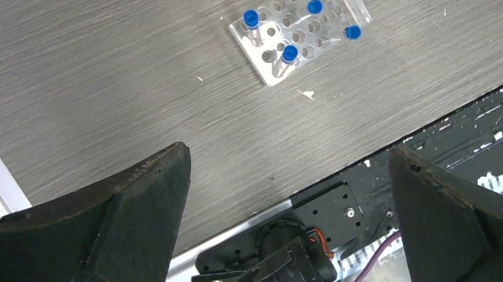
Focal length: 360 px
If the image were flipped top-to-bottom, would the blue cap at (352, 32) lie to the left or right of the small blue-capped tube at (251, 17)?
right
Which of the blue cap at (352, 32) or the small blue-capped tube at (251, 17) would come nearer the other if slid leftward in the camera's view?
the blue cap
